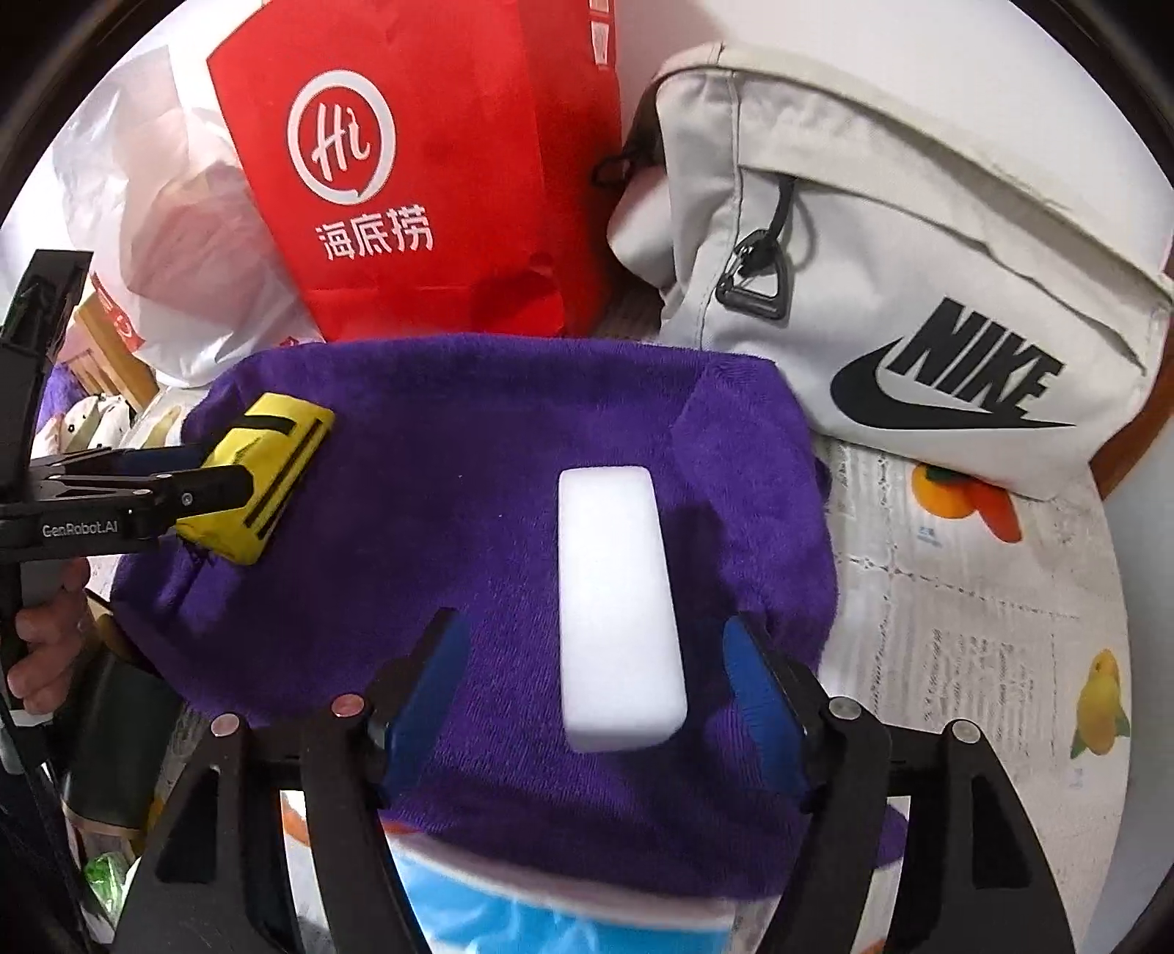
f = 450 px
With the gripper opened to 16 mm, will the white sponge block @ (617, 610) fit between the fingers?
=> no
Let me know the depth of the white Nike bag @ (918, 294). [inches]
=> Around 5 in.
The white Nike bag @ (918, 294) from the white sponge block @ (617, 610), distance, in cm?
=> Looks like 17 cm.
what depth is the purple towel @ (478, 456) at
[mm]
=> It's 214 mm away.
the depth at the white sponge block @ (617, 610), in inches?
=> Looks like 4 in.
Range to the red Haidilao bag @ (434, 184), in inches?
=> It's roughly 7 in from the lens.
